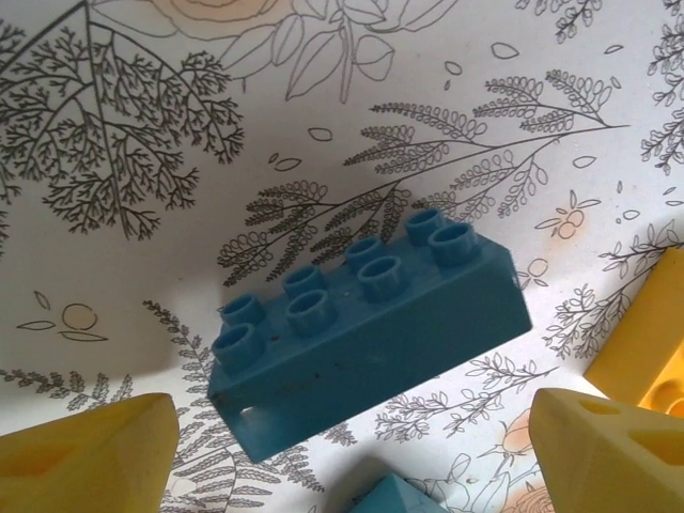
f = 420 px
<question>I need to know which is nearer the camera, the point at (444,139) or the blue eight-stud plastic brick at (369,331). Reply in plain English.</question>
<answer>For the point at (444,139) versus the blue eight-stud plastic brick at (369,331), closer to the camera is the blue eight-stud plastic brick at (369,331).</answer>
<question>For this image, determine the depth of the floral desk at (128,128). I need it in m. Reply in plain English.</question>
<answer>The floral desk at (128,128) has a depth from the camera of 0.089 meters.</answer>
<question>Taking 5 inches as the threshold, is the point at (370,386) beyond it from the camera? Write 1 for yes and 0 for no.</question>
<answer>0</answer>
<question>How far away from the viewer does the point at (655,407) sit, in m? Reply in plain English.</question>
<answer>The point at (655,407) sits 0.116 meters from the camera.</answer>
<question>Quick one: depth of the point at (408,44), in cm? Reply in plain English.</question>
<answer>The point at (408,44) sits 9.4 centimeters from the camera.</answer>
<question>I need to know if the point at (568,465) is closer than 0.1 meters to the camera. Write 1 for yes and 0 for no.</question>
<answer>1</answer>
